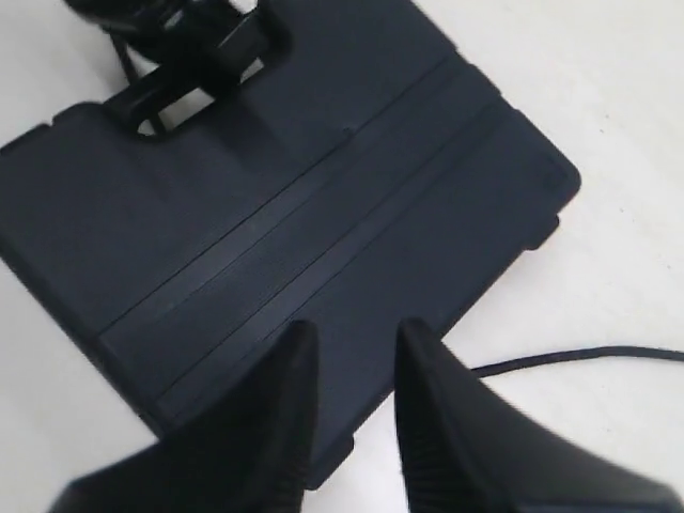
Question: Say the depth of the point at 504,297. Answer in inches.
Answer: 13.6 in

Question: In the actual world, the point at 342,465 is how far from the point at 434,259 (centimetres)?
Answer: 12.8 cm

